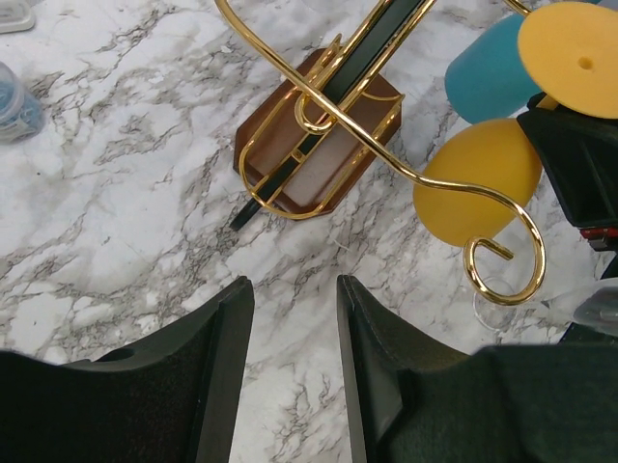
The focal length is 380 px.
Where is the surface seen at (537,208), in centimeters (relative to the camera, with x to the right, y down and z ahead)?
(31.3, -3.9, 52.3)

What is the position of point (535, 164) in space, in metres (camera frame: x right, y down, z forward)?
(0.146, -0.047, 0.246)

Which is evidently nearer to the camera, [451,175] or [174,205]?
[451,175]

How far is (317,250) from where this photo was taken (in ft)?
1.400

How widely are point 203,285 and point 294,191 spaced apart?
0.447ft

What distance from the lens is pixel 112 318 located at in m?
0.360

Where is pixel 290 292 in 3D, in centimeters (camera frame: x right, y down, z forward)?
(-2.4, 6.1, 41.1)

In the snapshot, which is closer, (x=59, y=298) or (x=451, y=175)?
(x=451, y=175)

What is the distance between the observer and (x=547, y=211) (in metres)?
0.528

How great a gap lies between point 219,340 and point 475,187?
0.693 ft

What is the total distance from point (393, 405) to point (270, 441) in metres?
0.383

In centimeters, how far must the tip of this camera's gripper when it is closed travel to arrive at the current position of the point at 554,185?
18.7

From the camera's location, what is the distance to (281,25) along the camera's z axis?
0.456m

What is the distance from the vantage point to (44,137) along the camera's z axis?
0.367 meters

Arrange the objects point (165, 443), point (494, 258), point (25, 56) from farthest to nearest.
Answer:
point (494, 258), point (25, 56), point (165, 443)

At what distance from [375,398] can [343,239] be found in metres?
0.372

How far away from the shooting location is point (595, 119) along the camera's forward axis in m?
0.205

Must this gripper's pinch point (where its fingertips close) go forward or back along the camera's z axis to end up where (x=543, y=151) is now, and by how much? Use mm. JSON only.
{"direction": "forward", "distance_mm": 79}

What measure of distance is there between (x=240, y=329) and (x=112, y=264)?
300 millimetres

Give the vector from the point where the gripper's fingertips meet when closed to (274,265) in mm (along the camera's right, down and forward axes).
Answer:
(-34, 13, 262)

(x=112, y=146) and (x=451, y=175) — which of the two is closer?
(x=451, y=175)

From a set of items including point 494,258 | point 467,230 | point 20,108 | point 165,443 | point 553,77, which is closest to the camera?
point 165,443

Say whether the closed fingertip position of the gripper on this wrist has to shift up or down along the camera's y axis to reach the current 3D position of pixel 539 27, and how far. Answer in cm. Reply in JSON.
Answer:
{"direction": "up", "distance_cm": 12.4}

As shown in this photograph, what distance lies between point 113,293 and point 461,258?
1.307ft

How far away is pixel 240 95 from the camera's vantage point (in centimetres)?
42.9

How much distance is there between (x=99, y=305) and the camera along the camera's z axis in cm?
35.9

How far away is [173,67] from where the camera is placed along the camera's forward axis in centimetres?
41.2
